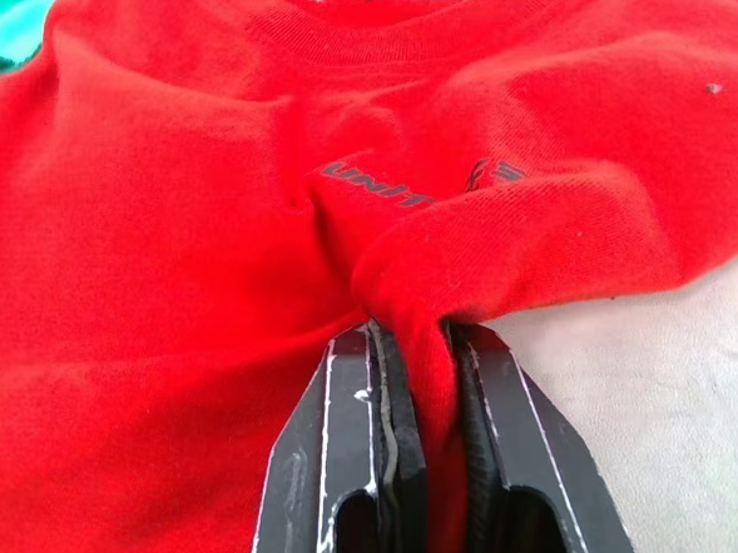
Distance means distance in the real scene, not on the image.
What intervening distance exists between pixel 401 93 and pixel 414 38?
27 mm

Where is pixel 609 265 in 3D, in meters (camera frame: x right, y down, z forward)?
(0.047, -0.002, 0.095)

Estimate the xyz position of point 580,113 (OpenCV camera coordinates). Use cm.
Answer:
(5.1, -3.9, 11.8)

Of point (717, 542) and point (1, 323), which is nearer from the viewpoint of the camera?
point (717, 542)

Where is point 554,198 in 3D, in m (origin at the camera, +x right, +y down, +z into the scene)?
(0.034, -0.014, 0.090)

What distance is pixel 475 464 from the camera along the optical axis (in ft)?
0.204

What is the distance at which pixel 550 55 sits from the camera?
0.446 ft

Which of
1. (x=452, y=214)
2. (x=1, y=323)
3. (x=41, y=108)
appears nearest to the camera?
(x=452, y=214)

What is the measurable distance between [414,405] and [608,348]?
0.053 m

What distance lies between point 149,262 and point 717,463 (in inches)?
4.92

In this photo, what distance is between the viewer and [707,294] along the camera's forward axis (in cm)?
10.6

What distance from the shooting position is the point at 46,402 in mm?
91

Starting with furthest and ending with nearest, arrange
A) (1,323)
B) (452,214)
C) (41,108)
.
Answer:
(41,108) → (1,323) → (452,214)

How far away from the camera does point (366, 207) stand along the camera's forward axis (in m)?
0.108

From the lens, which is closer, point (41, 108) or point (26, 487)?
point (26, 487)

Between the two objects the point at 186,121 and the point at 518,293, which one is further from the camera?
the point at 186,121

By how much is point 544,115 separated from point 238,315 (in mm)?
86

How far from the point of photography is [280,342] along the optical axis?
102mm

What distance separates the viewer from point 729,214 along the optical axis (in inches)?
4.15

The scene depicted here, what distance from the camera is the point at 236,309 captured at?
0.108 m

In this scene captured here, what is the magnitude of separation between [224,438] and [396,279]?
0.149 ft

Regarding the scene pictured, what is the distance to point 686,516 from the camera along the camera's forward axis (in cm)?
8.6

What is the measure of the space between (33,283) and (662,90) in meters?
0.157
